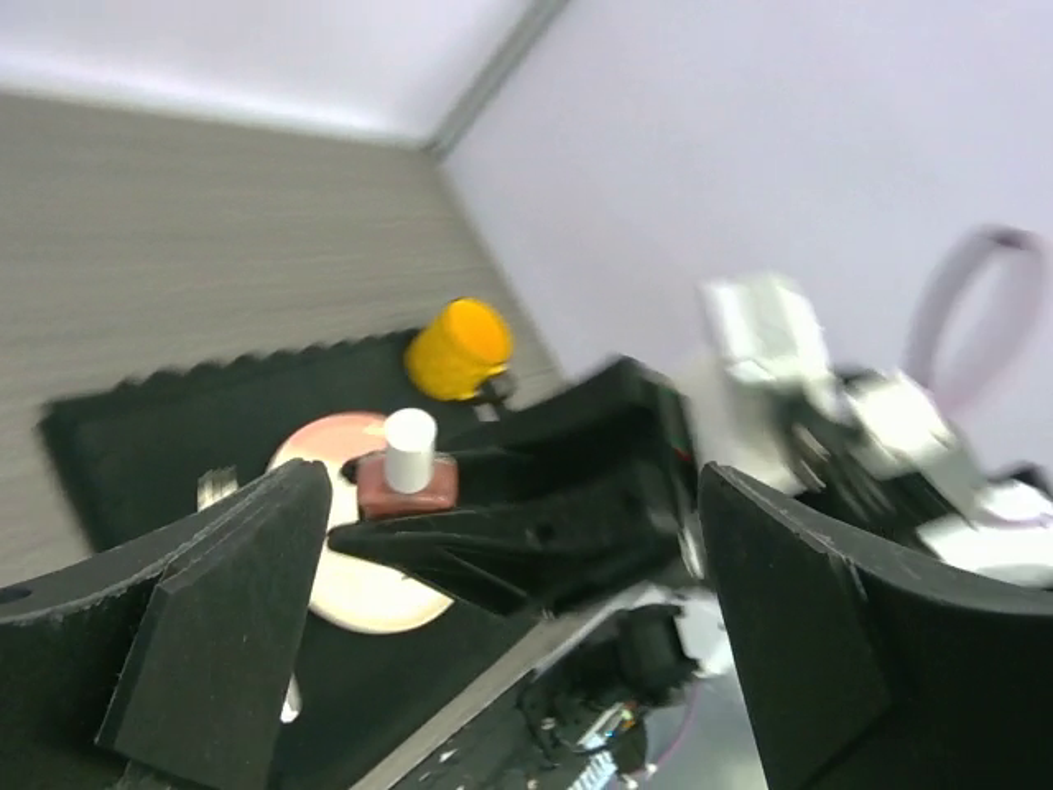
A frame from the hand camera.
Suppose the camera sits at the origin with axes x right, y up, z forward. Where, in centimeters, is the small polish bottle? (-4.1, -2.7, 21.8)
